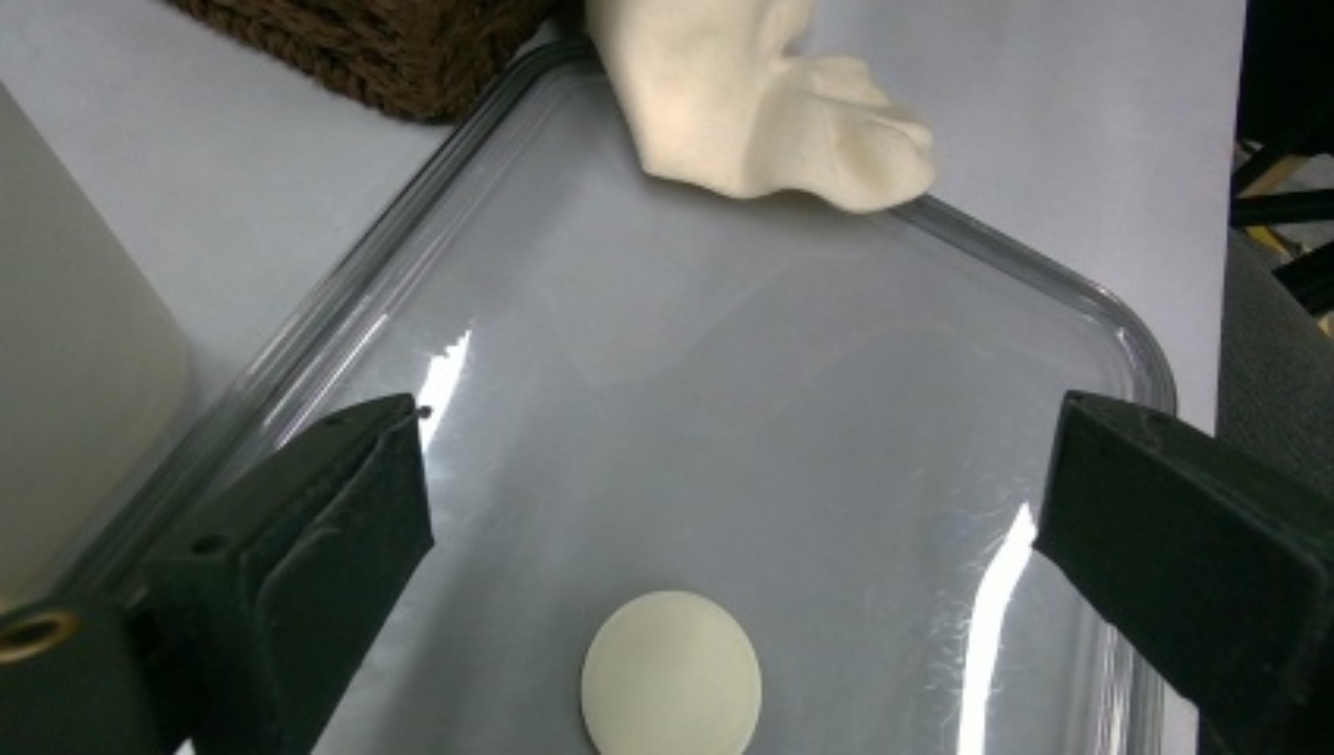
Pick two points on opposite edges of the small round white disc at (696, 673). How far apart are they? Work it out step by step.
Real span ≈ 3.5 cm
Edge pixels: (583, 673), (759, 673)
Apparent span = 759 - 583 = 176 px
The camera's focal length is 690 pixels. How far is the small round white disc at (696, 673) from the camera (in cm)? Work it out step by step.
Distance = focal length · real span / apparent span = 690 · 3.5 / 176 = 13.7 cm
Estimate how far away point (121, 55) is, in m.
0.16
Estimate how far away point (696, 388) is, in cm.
16.1
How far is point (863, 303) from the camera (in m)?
0.18
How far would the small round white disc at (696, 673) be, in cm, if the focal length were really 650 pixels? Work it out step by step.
Distance = focal length · real span / apparent span = 650 · 3.5 / 176 = 12.9 cm
